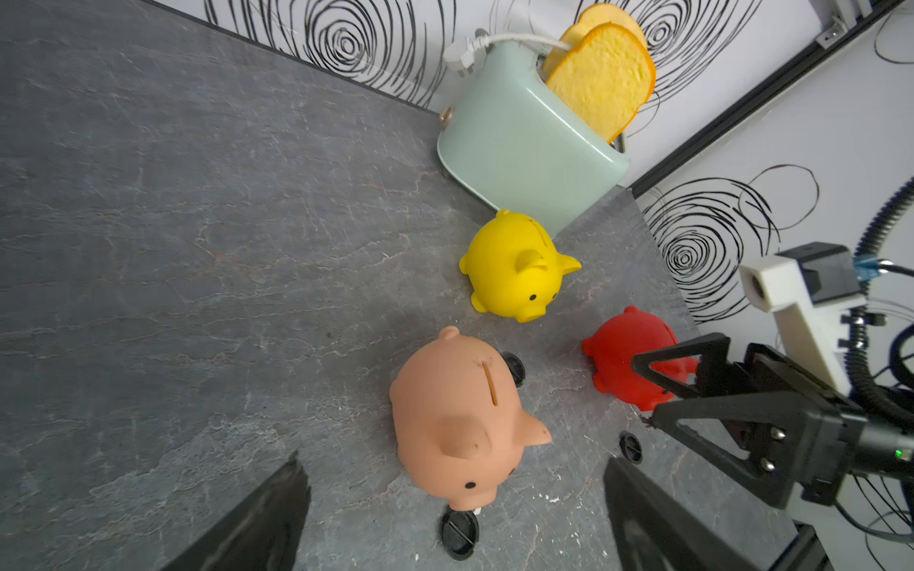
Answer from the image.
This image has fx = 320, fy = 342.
If depth is the z coordinate along the optical axis, pointing away from the lens, is the depth of the pale pink piggy bank @ (464, 427) lower than that of the red piggy bank @ (636, 331)? yes
Does moving the red piggy bank @ (636, 331) rightward, as the camera sees it, eat into the gap between it and the pale pink piggy bank @ (464, 427)? no
Sweeping across the picture rightward, which of the red piggy bank @ (636, 331) or the pale pink piggy bank @ (464, 427) gets touched last? the red piggy bank
If you pan a magnifier upward starting at the photo's bottom edge, which of the pale pink piggy bank @ (464, 427) or the yellow piggy bank @ (515, 268) does it pass over first? the pale pink piggy bank
